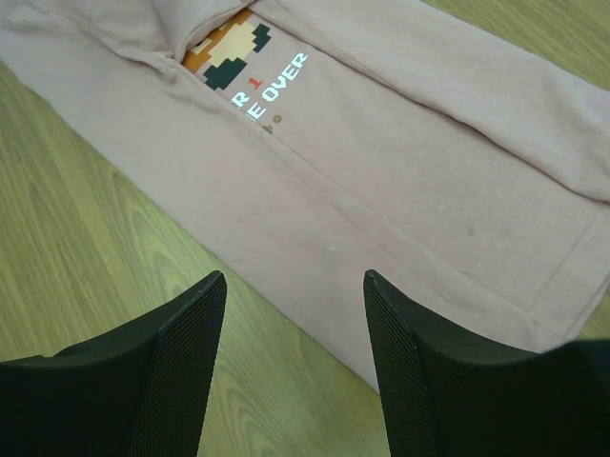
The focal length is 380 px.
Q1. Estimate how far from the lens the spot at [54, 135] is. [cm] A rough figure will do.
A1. Roughly 36 centimetres from the viewpoint.

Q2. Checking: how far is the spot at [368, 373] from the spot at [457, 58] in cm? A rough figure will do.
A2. 26 centimetres or so.

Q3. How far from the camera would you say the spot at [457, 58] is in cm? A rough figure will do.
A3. I'd say 31 centimetres.

